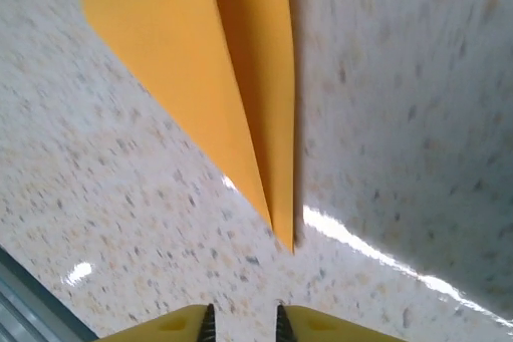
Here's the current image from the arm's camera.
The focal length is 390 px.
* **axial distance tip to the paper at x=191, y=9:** 3.2 in
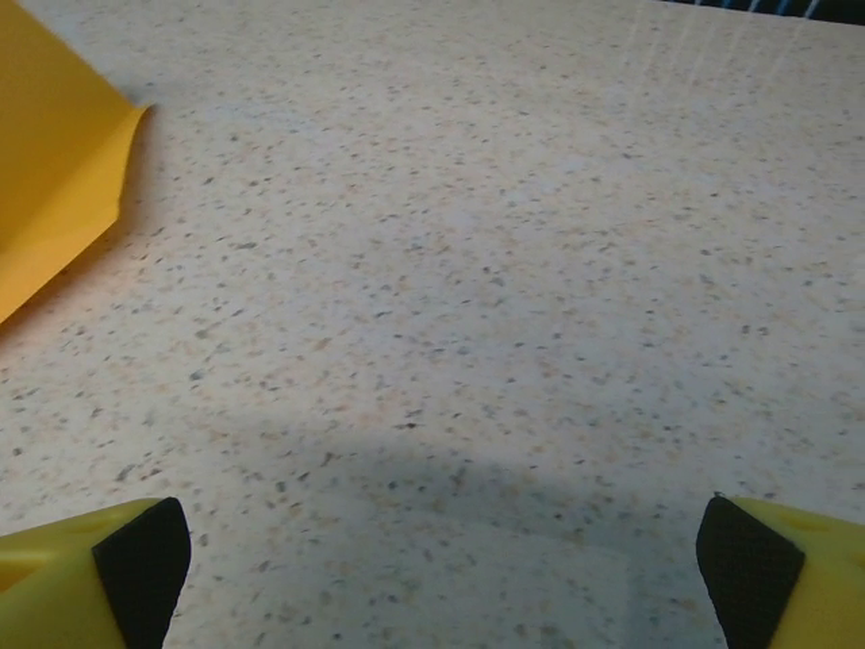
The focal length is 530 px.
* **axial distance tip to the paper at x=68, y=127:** 6.7 in
